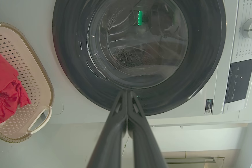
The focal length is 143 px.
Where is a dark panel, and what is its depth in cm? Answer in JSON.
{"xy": [239, 81], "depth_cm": 41.5}
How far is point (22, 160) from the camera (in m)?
0.464
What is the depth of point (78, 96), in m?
0.499
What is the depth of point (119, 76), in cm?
47.2
